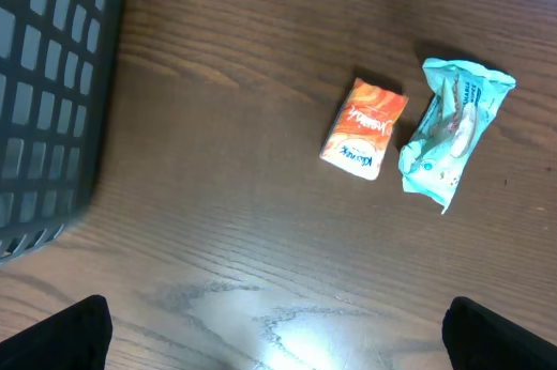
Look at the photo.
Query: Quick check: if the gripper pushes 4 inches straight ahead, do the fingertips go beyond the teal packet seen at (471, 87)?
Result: Nope.
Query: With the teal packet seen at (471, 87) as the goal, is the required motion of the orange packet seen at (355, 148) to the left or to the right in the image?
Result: Right.
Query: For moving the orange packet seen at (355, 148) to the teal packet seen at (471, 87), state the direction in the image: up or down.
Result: Up.
